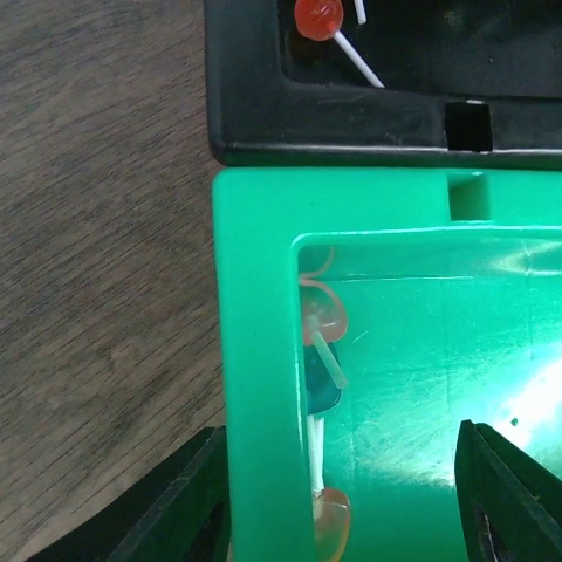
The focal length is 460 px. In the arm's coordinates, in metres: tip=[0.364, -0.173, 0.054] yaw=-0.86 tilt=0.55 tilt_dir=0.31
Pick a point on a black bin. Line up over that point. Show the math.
Black bin: at (246, 105)
Where the gripper would land: (316, 415)
Error right in the picture ≈ -0.021 m
Error up in the picture ≈ 0.055 m
Picture right, in the arm's axes = (cos(yaw), sin(yaw)) = (cos(-0.86), sin(-0.86)) = (0.652, -0.758)
Picture up, in the arm's axes = (-sin(yaw), cos(yaw)) = (0.758, 0.652)
Move = error right * picture right + error up * picture up = -0.021 * (0.652, -0.758) + 0.055 * (0.758, 0.652) = (0.028, 0.052) m
New position = tip + move = (0.364, -0.173) + (0.028, 0.052) = (0.392, -0.121) m
Distance to move = sqrt(0.028^2 + 0.052^2) = 0.059 m
Lined up to begin with (within 0.02 m)? 0.059 >= 0.02, so no
